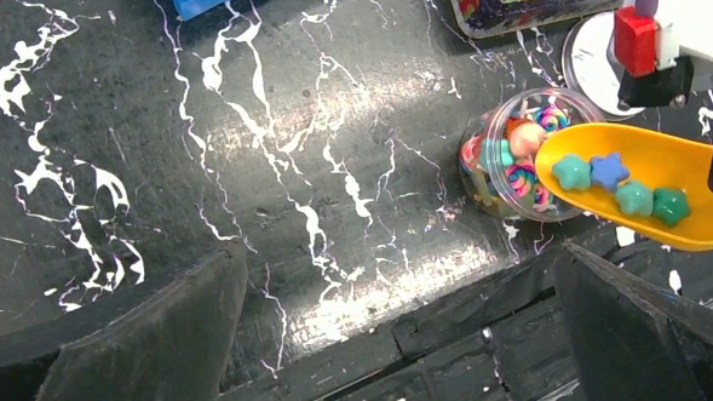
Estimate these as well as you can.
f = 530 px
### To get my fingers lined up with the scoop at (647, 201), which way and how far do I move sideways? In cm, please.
right by 13.8 centimeters

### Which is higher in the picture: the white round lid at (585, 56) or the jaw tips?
the white round lid at (585, 56)

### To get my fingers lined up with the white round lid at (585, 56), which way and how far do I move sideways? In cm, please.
right by 13.6 centimeters

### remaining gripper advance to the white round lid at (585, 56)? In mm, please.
247 millimeters

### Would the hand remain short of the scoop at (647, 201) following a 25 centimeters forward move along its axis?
no

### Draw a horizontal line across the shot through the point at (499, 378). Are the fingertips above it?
yes

